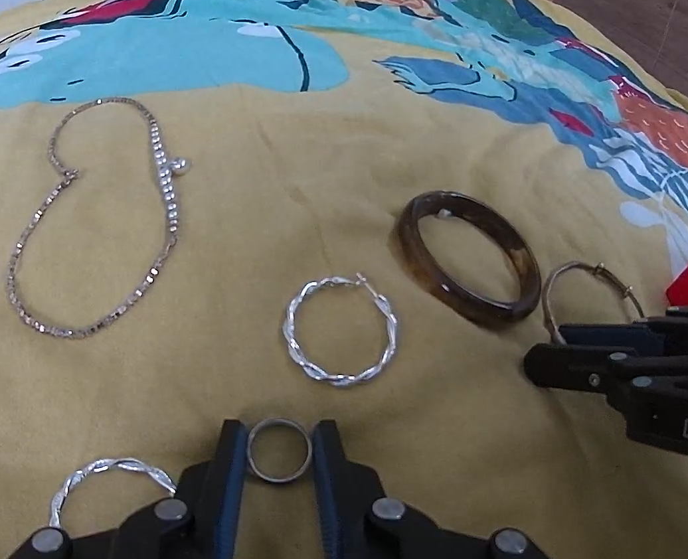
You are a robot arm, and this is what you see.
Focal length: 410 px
What's the distance from my viewpoint to pixel (246, 105) (mm)? Roughly is fine. Digits only.
Answer: 218
What's the distance from my viewpoint to pixel (127, 535) (mm)? Roughly is fine. Digits only.
Answer: 58
What's the distance from my viewpoint to pixel (390, 64) (mm)? Roughly is fine. Digits only.
Answer: 337
What's the distance from my viewpoint to pixel (165, 77) (mm)? Roughly is fine. Digits only.
Answer: 239
What's the distance from my viewpoint to pixel (273, 148) (mm)? Roughly is fine. Digits only.
Answer: 193
What's the distance from my viewpoint to pixel (157, 10) (mm)? Roughly is fine. Digits only.
Answer: 389
need distance pixel (246, 105) to pixel (273, 148)
Use mm. Roughly is fine. Digits only.
Answer: 50
What is the distance between pixel (157, 10) and pixel (370, 141), measured point to point (mm)? Roughly is fine. Digits only.
Answer: 391
